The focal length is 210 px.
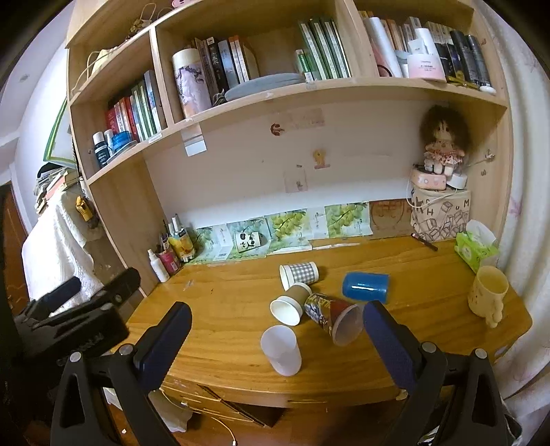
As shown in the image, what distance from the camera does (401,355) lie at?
0.229ft

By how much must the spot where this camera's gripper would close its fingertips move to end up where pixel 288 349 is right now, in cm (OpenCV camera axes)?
(1.5, 13.1, 17.2)

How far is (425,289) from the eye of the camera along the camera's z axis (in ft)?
1.332

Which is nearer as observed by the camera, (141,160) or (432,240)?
(432,240)

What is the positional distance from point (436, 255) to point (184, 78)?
76.0cm

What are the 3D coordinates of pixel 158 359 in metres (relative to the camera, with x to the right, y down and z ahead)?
(-0.053, 0.052, 0.072)

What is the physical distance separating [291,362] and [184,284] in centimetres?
49.0

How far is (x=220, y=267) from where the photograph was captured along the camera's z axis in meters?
0.703

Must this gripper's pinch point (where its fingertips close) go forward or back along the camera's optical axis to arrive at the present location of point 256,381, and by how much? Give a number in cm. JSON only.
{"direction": "forward", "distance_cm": 20.2}

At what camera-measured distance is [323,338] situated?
1.270 feet

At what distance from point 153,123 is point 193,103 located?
0.717 feet

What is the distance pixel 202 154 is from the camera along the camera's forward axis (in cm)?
64.7

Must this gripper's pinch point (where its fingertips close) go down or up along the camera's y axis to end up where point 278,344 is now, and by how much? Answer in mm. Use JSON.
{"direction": "down", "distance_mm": 126}

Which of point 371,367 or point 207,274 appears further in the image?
point 207,274

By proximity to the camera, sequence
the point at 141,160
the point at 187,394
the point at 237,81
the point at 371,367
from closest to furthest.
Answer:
the point at 371,367, the point at 237,81, the point at 187,394, the point at 141,160

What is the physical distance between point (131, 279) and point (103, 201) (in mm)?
588

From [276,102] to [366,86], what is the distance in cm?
34.9

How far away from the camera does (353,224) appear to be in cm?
70.7

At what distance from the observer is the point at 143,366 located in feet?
0.202

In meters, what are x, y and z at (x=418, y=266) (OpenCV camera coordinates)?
(0.374, 0.066, 0.478)

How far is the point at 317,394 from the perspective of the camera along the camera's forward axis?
0.951ft

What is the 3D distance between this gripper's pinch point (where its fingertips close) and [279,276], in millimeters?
471

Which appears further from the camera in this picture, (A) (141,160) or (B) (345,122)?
(A) (141,160)

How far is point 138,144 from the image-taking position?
355mm

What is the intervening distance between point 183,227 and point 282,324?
59.0 cm

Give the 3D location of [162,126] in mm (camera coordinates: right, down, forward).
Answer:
(-312, -312, 450)

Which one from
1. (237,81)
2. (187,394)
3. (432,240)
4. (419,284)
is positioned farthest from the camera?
(432,240)
